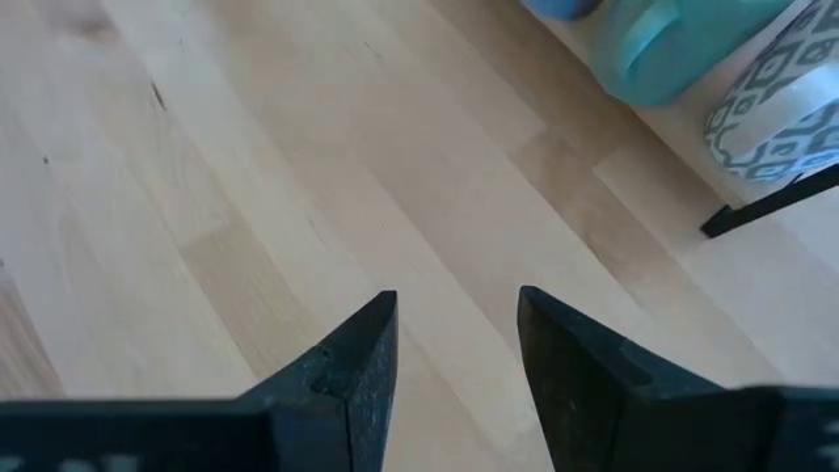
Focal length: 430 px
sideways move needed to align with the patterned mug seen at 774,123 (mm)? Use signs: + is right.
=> 170
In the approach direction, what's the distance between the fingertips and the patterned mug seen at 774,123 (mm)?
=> 125
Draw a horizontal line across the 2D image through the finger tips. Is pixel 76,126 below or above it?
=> above
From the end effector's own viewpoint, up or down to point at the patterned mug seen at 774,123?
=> up
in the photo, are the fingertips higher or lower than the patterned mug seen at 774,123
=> lower
